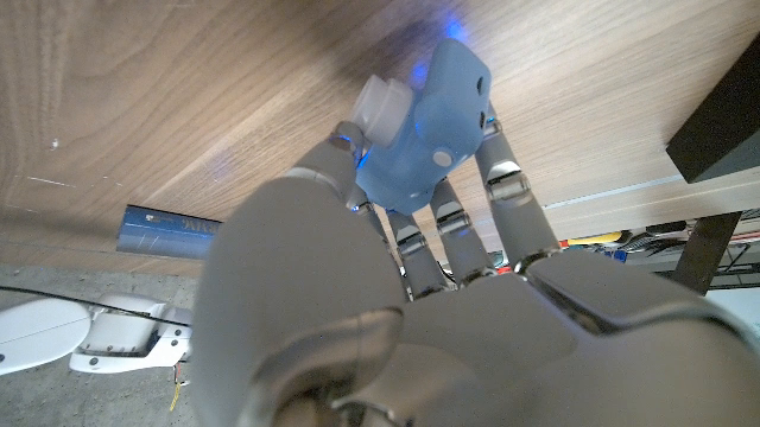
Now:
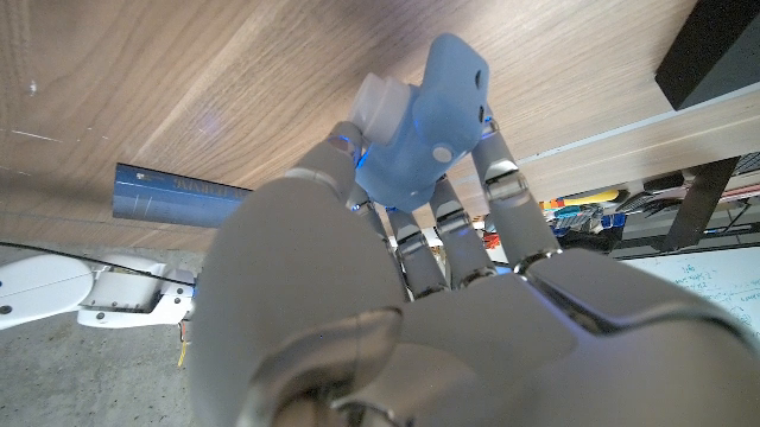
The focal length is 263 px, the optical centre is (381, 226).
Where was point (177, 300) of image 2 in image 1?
[174, 342]
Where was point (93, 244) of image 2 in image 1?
[91, 270]
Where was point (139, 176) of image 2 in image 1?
[148, 217]
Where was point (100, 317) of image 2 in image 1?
[93, 362]
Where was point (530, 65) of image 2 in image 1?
[545, 137]
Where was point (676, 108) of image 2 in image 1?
[688, 181]
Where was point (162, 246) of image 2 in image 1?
[161, 272]
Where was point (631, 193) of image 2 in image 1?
[633, 234]
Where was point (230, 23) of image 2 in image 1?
[258, 98]
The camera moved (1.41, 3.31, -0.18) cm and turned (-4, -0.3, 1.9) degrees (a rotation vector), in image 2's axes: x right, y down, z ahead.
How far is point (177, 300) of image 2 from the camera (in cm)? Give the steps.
Match in image 1: (174, 342)
Lens distortion: small, but non-square pixels can throw off triangulation
Depth: about 42.4 cm
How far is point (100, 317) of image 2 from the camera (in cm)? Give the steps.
Match in image 1: (93, 362)
Lens distortion: small, but non-square pixels can throw off triangulation
Depth: about 36.5 cm
